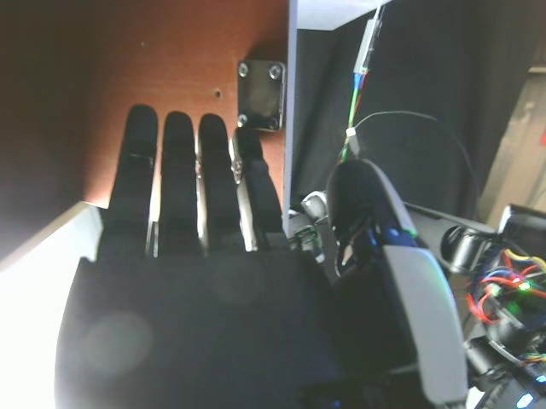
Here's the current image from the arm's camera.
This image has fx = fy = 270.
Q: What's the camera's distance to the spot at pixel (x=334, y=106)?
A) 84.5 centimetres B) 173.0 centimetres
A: A) 84.5 centimetres
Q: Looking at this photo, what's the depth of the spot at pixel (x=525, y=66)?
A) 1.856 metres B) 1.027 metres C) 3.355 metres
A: B) 1.027 metres
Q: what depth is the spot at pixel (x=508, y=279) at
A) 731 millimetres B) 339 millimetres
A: B) 339 millimetres
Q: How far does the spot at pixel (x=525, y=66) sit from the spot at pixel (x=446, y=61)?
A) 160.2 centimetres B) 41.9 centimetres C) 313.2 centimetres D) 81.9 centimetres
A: B) 41.9 centimetres
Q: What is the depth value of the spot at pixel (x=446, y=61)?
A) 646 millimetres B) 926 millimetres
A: B) 926 millimetres
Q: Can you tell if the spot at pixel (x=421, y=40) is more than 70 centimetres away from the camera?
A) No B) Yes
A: B) Yes
